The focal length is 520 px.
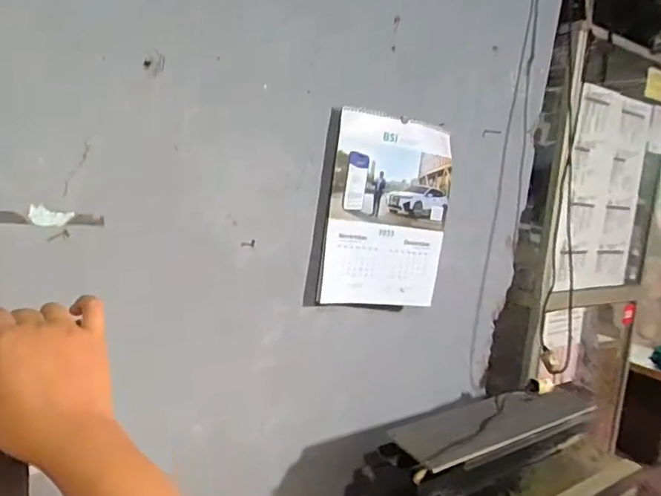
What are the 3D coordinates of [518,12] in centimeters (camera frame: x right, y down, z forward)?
(49.1, -61.6, 136.2)

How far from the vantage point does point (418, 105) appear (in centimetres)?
131.3

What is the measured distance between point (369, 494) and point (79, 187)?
33.38 inches

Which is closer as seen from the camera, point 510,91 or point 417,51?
point 417,51

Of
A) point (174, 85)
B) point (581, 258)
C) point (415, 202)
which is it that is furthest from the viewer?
point (581, 258)

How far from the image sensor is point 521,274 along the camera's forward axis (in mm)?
1641

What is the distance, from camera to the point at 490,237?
150.1cm

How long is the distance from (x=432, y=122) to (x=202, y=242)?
2.168ft

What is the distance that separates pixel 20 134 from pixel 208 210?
1.085 ft

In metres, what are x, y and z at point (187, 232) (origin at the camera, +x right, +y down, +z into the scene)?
(-0.275, -0.029, 1.003)

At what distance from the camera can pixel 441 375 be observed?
1553mm

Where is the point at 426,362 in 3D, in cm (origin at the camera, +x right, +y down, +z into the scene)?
(28.7, 34.1, 155.2)

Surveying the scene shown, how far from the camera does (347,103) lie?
111.6cm

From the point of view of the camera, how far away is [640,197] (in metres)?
1.833

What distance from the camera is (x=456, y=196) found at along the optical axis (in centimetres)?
148.1

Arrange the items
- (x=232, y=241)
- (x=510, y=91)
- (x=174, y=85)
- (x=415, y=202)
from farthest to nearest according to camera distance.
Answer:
(x=510, y=91) > (x=415, y=202) > (x=232, y=241) > (x=174, y=85)

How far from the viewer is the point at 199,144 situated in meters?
0.974

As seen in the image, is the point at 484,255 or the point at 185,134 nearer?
the point at 185,134

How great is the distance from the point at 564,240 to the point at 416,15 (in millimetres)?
738

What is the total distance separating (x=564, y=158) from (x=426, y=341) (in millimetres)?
652

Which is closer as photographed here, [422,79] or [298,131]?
[298,131]

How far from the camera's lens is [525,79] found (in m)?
1.431

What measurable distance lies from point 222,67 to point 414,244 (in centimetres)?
56.0
